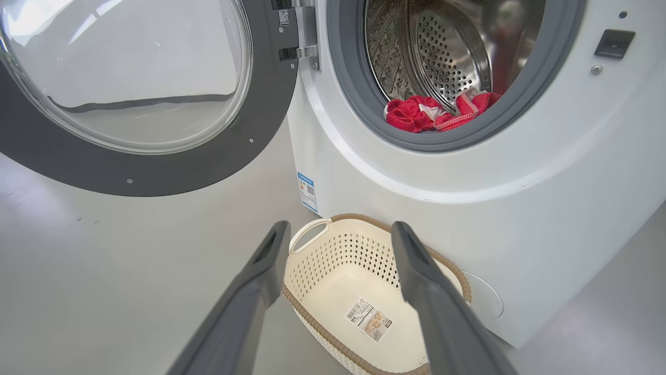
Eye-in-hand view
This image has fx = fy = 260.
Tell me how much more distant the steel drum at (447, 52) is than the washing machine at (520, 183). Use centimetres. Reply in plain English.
The additional distance from the camera to the steel drum at (447, 52), beyond the washing machine at (520, 183), is 31.9 centimetres.

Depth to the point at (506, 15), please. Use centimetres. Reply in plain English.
Measured from the camera, the point at (506, 15) is 51.3 centimetres away.

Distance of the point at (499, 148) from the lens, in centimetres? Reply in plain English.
The camera is separated from the point at (499, 148) by 30.9 centimetres.

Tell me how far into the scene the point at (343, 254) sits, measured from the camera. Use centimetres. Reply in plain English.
The z-distance from the camera to the point at (343, 254) is 56.5 centimetres.

